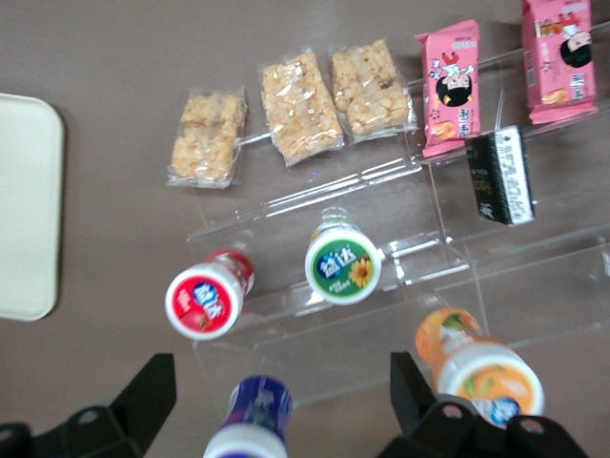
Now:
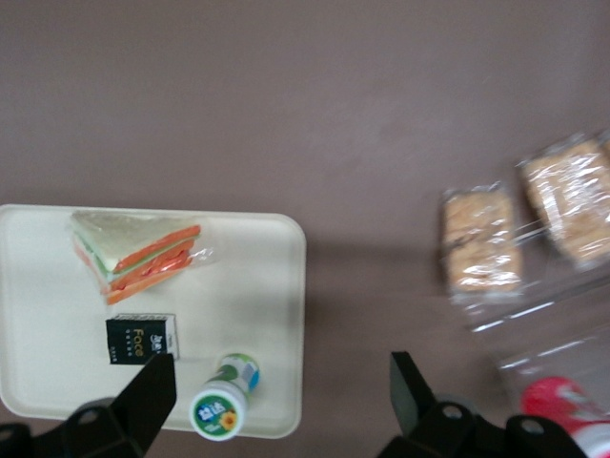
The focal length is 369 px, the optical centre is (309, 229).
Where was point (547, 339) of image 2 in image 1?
[282, 244]
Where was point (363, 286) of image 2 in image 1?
[117, 178]
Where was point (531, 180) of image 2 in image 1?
[263, 84]
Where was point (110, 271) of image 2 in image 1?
out of view
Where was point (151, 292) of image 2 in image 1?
out of view
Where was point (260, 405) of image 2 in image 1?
[16, 288]
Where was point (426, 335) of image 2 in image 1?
[173, 231]
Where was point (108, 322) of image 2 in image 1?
out of view
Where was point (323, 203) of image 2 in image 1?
[82, 92]
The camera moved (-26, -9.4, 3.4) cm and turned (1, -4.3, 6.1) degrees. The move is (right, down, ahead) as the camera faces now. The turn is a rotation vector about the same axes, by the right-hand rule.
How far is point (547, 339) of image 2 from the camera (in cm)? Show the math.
Same point in image 1: (282, 244)
Lens distortion: small
With the camera's turn undone = (282, 244) rotated by (-1, 4.3, -6.1) degrees = (312, 252)
Parallax in x = 312 - 547 = -235 px
Pixels from centre = 312 - 309 = 3 px
Depth = (focal length * move right - pixels from centre * move ahead) / parallax = (369 * (-26) - 3 * 3.4) / (-235) = (-9594 - 10.2) / (-235) = -9604.2 / (-235) = 40.9 cm
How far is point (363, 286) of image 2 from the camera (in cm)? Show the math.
Same point in image 1: (117, 178)
Lens distortion: small
With the camera's turn undone = (117, 178) rotated by (-1, 4.3, -6.1) degrees = (147, 205)
Parallax in x = 147 - 363 = -216 px
Pixels from centre = 147 - 309 = -162 px
Depth = (focal length * move right - pixels from centre * move ahead) / parallax = (369 * (-26) - (-162) * 3.4) / (-216) = (-9594 - (-550.8)) / (-216) = -9043.2 / (-216) = 41.9 cm
